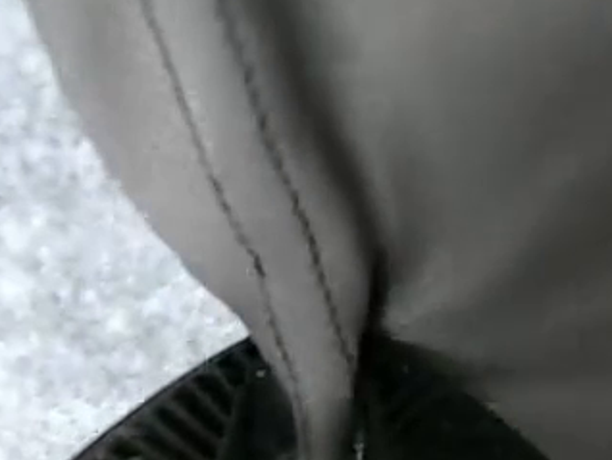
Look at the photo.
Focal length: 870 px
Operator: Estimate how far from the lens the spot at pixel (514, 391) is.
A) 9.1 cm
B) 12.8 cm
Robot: B
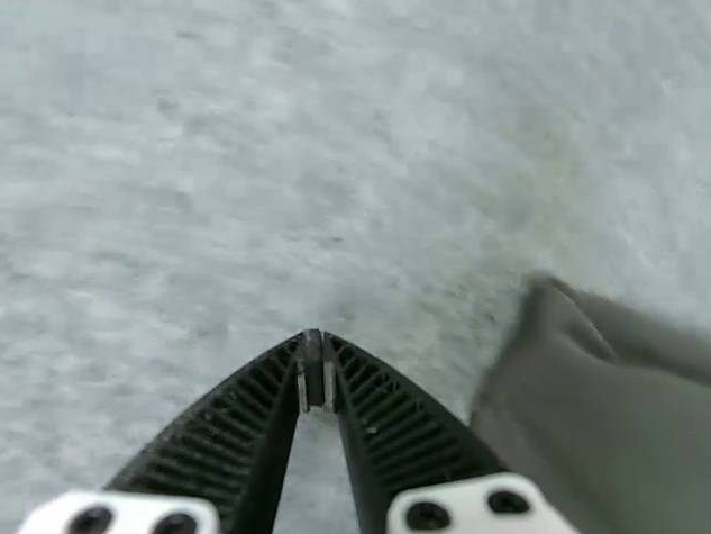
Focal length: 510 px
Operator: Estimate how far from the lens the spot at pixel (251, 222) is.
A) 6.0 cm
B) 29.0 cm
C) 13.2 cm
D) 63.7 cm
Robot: C
